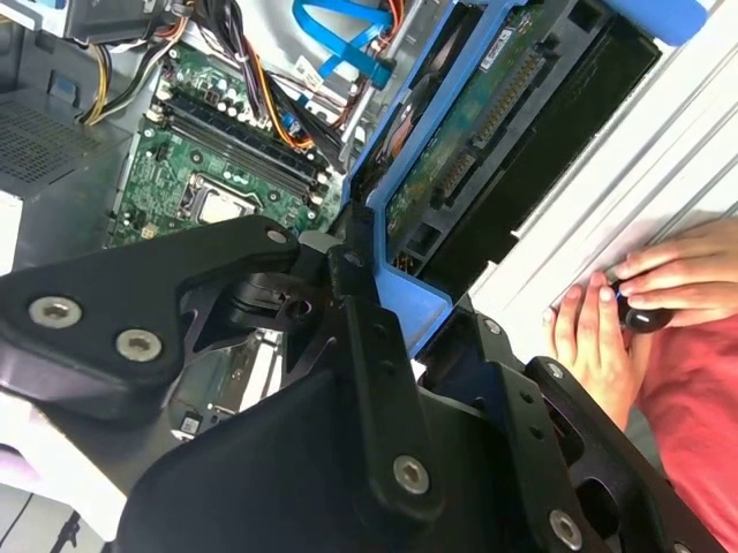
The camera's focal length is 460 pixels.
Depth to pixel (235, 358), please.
0.475 m
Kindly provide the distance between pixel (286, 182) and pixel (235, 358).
0.193 m
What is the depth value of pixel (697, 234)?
0.431 m
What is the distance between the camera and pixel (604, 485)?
0.097 m
